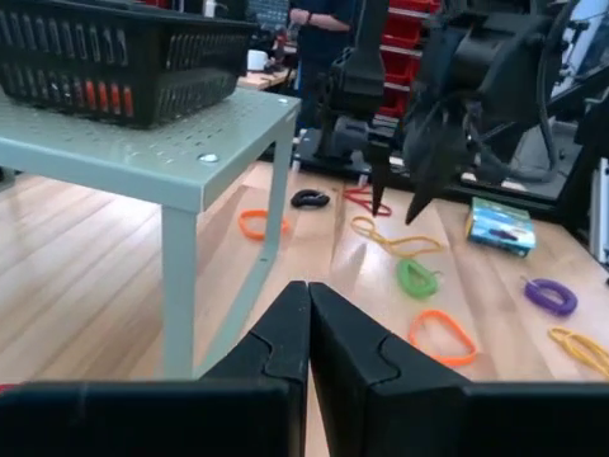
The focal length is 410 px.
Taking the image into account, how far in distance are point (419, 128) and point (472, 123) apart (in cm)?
4.8

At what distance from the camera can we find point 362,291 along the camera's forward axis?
1.287ft

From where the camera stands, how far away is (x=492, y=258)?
506mm

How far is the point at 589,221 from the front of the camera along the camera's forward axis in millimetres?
627

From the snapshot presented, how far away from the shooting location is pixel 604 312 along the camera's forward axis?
17.23 inches

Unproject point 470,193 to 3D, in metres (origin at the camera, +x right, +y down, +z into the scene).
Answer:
(0.253, -0.053, 0.653)

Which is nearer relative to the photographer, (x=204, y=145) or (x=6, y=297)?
(x=204, y=145)

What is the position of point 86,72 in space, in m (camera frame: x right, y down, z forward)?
(-0.106, -0.076, 0.192)

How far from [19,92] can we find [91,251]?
0.191 m

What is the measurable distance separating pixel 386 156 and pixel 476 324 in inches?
7.31

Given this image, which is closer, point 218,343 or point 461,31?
point 218,343

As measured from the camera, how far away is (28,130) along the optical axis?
0.178 m

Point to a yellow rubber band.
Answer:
[399,238]

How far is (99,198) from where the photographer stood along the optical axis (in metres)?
0.459

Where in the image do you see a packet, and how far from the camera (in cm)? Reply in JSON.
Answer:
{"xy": [501, 225], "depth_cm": 53.6}

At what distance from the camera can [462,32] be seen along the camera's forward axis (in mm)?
365

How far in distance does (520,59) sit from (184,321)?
31.2 centimetres

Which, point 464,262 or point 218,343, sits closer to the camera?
point 218,343

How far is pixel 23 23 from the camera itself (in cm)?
18.4

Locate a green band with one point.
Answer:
(418,276)
